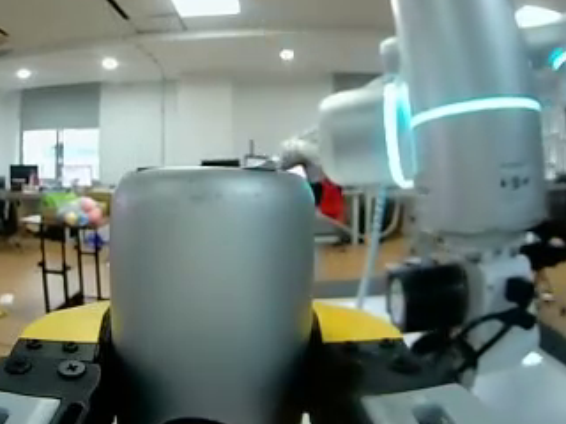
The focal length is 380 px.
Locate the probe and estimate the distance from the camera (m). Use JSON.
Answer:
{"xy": [213, 258], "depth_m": 0.074}

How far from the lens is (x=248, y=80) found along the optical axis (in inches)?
188.52

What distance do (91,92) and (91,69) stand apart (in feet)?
1.552

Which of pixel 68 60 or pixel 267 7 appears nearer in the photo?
pixel 267 7

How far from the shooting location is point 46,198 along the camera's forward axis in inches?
79.98

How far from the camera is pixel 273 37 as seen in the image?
390.8cm

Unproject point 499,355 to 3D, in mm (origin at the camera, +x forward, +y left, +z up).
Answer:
(199, -140, -97)

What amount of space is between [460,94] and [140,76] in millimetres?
5153

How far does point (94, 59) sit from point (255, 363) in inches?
191.00

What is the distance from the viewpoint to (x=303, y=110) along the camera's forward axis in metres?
4.890

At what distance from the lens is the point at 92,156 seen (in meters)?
4.676

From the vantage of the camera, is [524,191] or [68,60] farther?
[68,60]

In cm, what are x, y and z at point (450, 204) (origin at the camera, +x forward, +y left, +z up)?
(21.1, -10.1, 0.1)

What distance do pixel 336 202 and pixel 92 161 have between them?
3312mm

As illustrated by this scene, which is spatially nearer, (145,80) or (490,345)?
(490,345)

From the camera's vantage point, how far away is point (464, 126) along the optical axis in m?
0.200

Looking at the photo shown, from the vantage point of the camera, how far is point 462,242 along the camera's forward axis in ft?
0.713

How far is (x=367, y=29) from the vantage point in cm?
383.5
